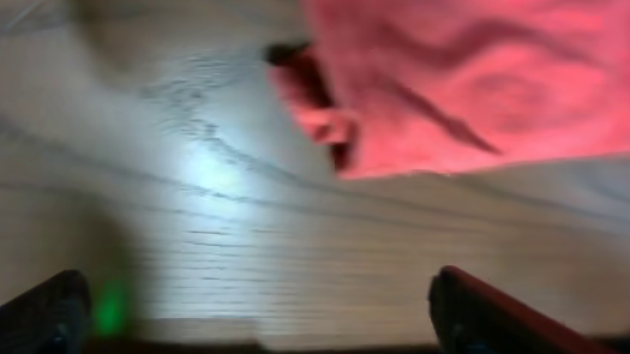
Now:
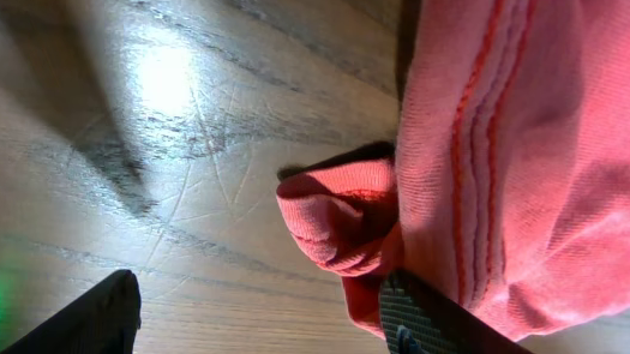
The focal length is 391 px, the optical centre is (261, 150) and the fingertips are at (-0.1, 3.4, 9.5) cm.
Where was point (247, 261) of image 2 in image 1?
[277, 172]
